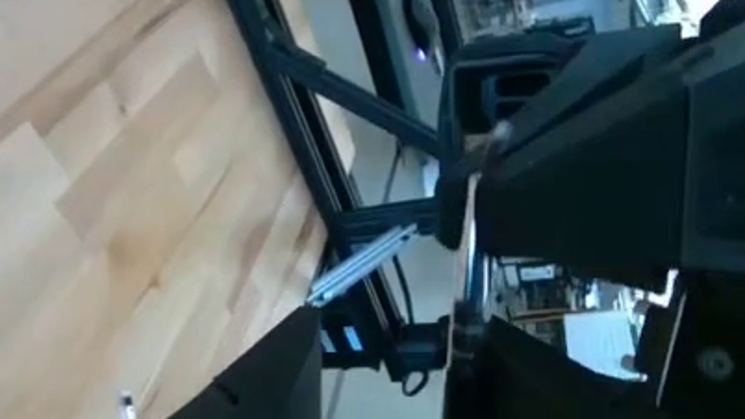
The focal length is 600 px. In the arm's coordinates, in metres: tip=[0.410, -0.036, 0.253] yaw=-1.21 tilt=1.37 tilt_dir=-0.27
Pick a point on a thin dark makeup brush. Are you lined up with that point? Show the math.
Thin dark makeup brush: pixel (477, 275)
Going straight down, the gripper lands: left of the image
Gap right in the image ≈ -0.013 m, after correcting for the viewing angle (in raw pixels, the point is right of the landing spot)
Gap up in the image ≈ 0.003 m
Image right, in the arm's axes = (cos(yaw), sin(yaw)) = (cos(-1.21), sin(-1.21)) = (0.353, -0.936)
Image up, in the arm's axes = (-sin(yaw), cos(yaw)) = (0.936, 0.353)
Move = gap right × image right + gap up × image up = -0.013 × (0.353, -0.936) + 0.003 × (0.936, 0.353) = (-0.002, 0.013) m
Goal = tip + move = (0.410, -0.036) + (-0.002, 0.013) = (0.408, -0.023) m
Length of the move = √((-0.002)² + 0.013²) = 0.013 m
Lined up (within 0.02 m)? 0.013 < 0.02, so yes
